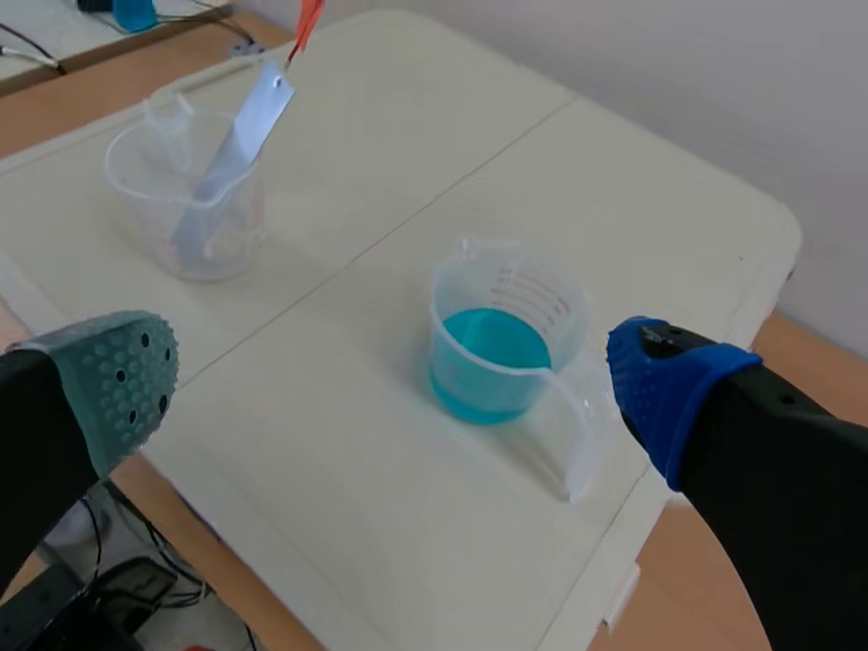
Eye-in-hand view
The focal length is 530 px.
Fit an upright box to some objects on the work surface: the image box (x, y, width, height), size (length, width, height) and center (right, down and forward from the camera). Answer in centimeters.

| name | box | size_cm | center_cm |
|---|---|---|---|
| clear plastic measuring cup | [104, 95, 160, 186] | [10.2, 8.2, 8.9] | [-16.7, -8.5, 36.7] |
| clear plastic measuring cup | [429, 239, 185, 261] | [14.0, 8.9, 8.4] | [5.7, 2.2, 33.0] |

